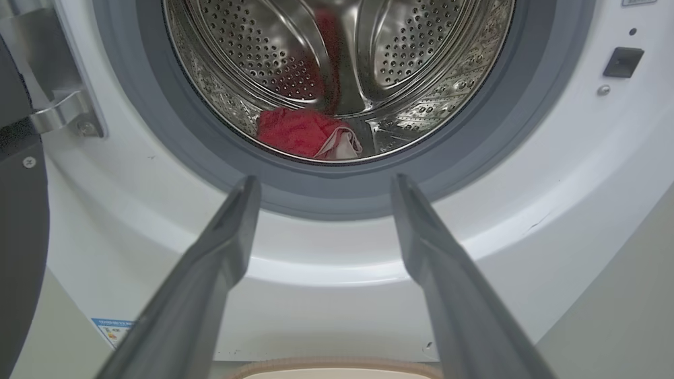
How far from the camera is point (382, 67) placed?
0.65 m

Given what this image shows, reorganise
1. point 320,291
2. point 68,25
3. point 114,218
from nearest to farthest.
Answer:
point 68,25
point 114,218
point 320,291

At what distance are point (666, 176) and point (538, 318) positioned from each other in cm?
23.3

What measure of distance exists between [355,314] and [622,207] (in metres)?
0.29

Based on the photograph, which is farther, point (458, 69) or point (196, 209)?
point (458, 69)

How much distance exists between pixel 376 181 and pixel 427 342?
0.26m

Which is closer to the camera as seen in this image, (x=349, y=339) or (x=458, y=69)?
(x=349, y=339)

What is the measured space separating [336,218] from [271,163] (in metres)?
0.09

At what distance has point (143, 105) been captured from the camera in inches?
9.76

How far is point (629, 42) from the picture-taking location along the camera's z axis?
22.2cm

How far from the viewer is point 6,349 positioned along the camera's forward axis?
8.93 inches

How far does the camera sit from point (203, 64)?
1.916 feet

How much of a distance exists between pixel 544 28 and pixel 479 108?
0.09 meters

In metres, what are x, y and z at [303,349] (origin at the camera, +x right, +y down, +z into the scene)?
(-0.044, 0.215, 0.461)

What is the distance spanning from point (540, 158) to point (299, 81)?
49.0 cm

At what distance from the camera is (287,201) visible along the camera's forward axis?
315mm

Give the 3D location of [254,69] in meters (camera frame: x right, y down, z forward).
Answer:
(-0.161, -0.237, 0.638)

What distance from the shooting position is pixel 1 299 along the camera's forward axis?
216mm

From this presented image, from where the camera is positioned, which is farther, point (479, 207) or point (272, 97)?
point (272, 97)

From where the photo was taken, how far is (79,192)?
280 mm

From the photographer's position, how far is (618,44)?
223 mm

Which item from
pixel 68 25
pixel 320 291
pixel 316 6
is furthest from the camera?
pixel 316 6

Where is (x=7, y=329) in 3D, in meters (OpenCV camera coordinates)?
(-0.229, 0.099, 0.224)
